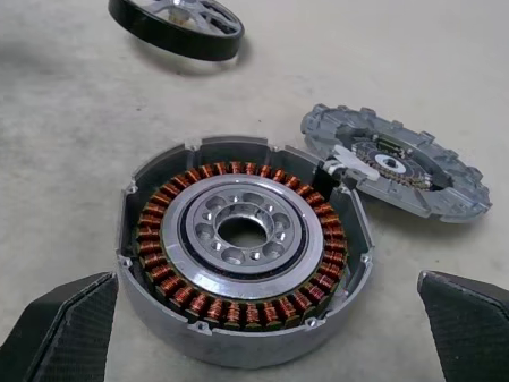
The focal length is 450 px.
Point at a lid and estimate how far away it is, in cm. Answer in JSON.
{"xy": [393, 163], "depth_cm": 16.4}
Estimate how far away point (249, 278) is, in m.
0.120
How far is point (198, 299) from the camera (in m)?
0.115
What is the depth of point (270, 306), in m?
0.116
